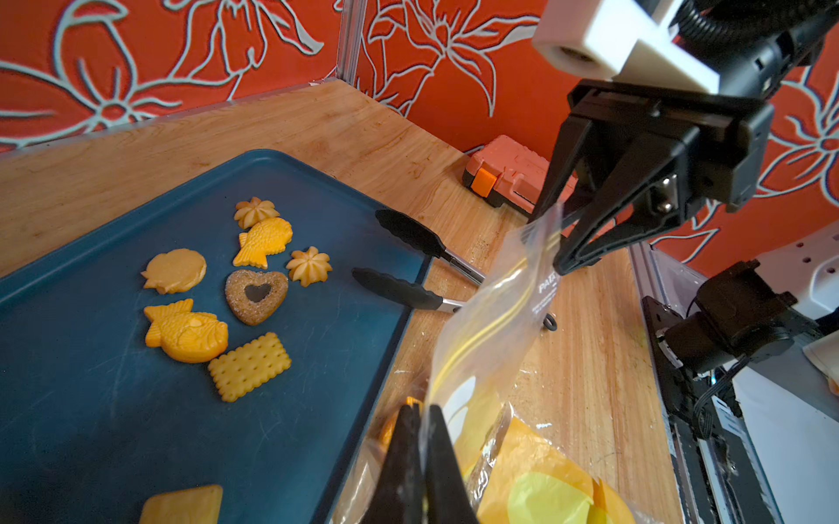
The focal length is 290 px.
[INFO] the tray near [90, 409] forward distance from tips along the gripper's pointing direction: 59 millimetres
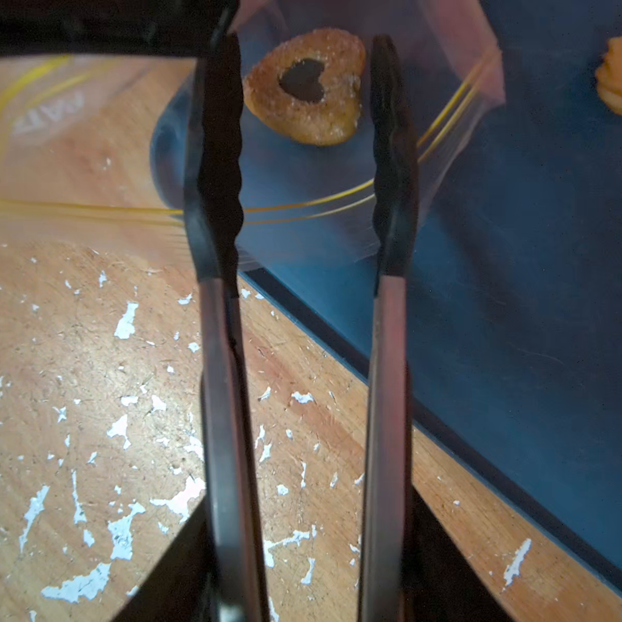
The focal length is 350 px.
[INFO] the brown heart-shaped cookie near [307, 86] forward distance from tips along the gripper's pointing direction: 134 millimetres
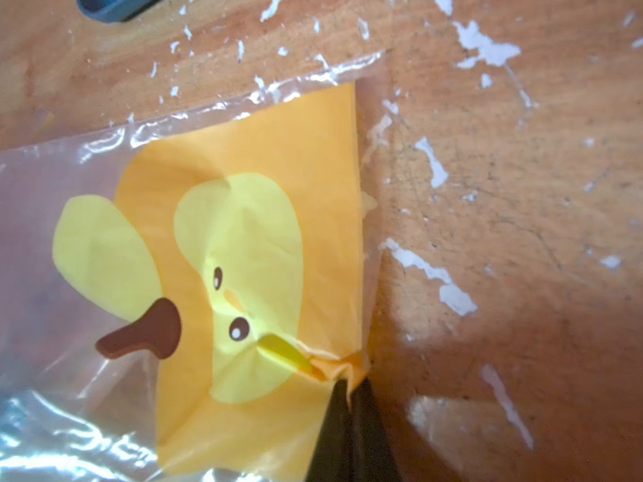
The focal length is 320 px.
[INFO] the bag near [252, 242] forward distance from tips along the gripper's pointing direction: 33 millimetres
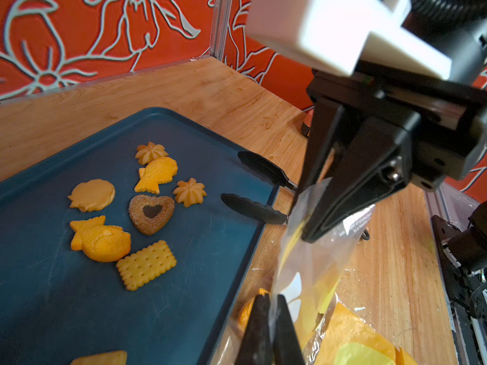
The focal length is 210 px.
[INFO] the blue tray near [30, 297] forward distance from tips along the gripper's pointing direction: 59 millimetres
